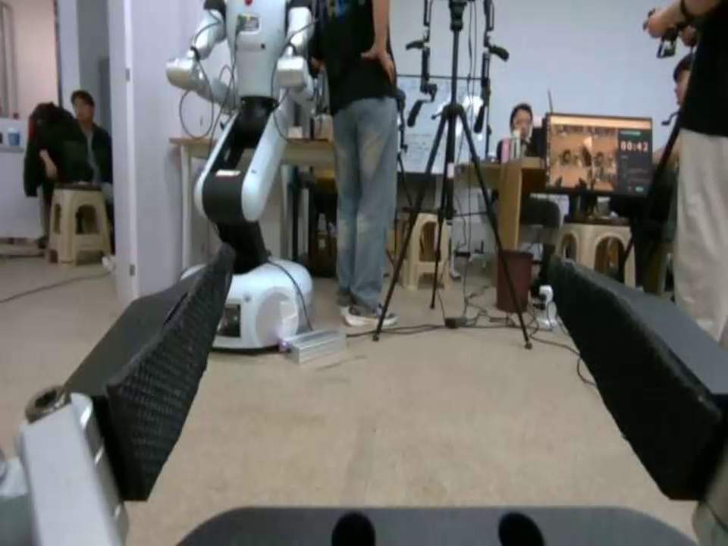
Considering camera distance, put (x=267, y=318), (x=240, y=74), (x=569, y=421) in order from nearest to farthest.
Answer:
1. (x=569, y=421)
2. (x=267, y=318)
3. (x=240, y=74)

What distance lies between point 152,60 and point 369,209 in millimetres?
1316

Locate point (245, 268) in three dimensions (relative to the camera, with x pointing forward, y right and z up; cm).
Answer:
(143.9, -46.9, 0.9)

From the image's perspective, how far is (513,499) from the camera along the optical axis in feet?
2.450

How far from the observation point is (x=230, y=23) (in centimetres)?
152.2

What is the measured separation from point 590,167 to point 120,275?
243.9 cm

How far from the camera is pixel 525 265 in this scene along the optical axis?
2.014 meters

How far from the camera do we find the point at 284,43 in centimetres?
152.9

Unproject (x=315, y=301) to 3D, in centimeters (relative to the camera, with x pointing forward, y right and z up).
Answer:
(208.3, -28.2, -12.4)

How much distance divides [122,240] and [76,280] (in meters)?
0.913

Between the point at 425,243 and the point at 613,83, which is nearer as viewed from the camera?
the point at 425,243

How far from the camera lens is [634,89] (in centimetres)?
388.3

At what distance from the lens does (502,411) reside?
3.494ft

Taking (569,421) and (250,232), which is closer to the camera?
(569,421)

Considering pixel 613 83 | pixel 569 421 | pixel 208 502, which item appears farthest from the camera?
pixel 613 83

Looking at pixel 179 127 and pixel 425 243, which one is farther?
pixel 425 243

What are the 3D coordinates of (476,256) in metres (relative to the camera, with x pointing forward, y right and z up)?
(3.449, 1.023, 0.106)

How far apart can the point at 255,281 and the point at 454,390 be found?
2.429 ft

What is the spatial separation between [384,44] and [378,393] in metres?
1.081

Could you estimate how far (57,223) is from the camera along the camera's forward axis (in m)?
2.980

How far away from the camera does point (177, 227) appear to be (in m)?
2.199

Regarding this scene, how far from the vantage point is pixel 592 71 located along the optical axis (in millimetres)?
3940

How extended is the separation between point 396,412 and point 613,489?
20.16 inches
